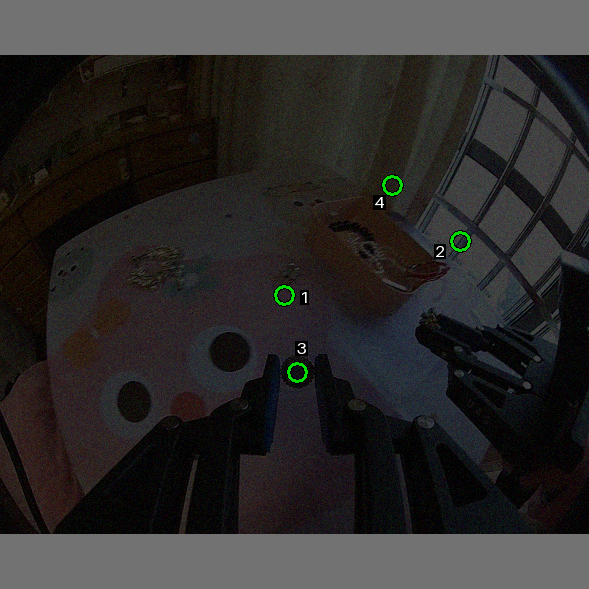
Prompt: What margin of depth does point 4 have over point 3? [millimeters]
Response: 283

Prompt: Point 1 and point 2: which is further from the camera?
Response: point 2

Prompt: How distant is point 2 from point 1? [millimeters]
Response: 514

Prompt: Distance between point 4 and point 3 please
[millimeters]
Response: 460

